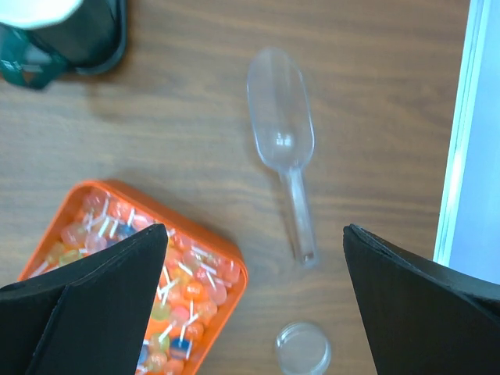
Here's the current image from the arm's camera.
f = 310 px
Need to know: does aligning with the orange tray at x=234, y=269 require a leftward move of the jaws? yep
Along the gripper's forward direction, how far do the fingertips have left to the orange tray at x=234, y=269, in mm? about 70 mm
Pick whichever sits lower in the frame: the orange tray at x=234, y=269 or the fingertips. the orange tray at x=234, y=269
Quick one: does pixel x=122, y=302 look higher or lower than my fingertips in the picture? lower
